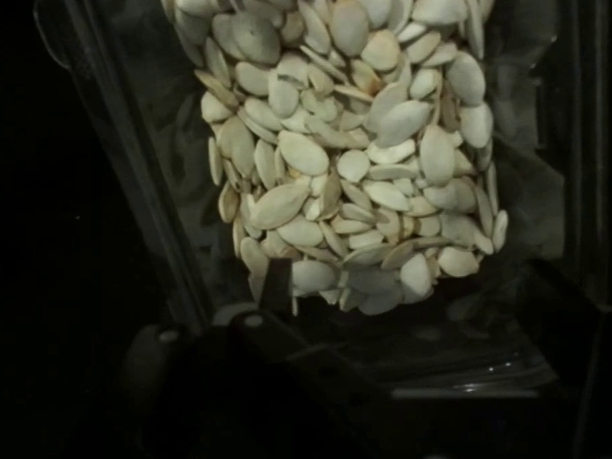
[request] Tell me how far into the scene the seeds at <348, 156> sits, measured from the camera.
(A) 10.8 centimetres (B) 57.3 centimetres (C) 18.8 centimetres (D) 32.8 centimetres
[reply] C
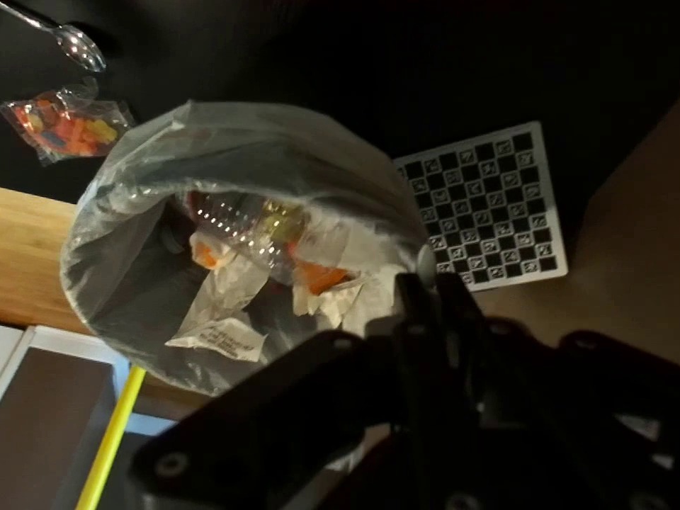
[request] Tell me how far into the scene the checkered board at <484, 206> sits, measured from the camera.
(A) 61.4 centimetres (B) 36.5 centimetres (C) 103.5 centimetres (D) 174.2 centimetres
[reply] A
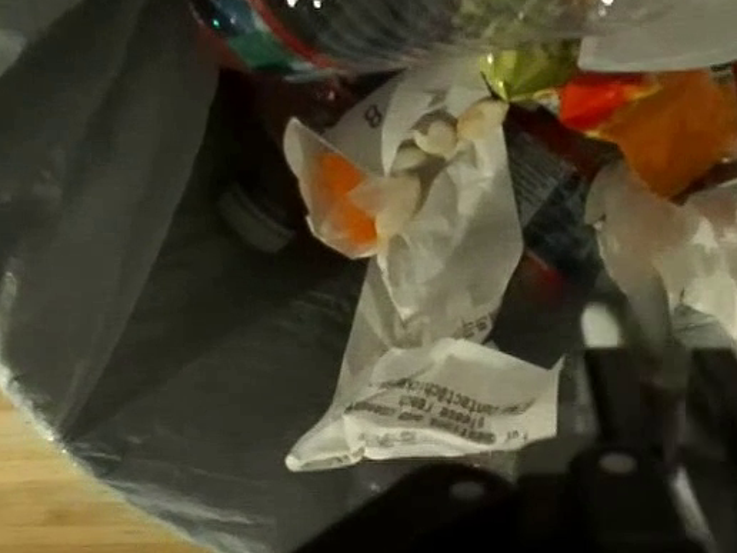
[request] Tell me how far into the scene the point at <493, 143> sits, measured from the camera.
(A) 32.9 centimetres (B) 21.2 centimetres
[reply] A
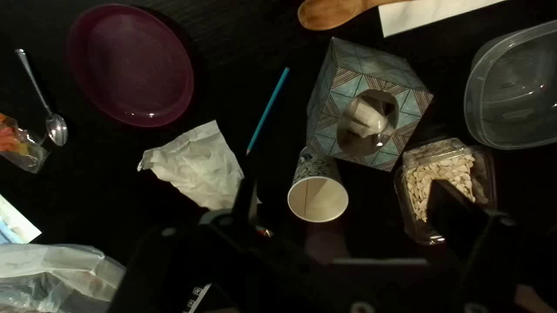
[request] Tell me how far into the scene the point at <28, 270> sits, measured from the camera.
(A) 40.3 centimetres (B) 27.3 centimetres (C) 18.5 centimetres (D) 59.4 centimetres
[reply] A
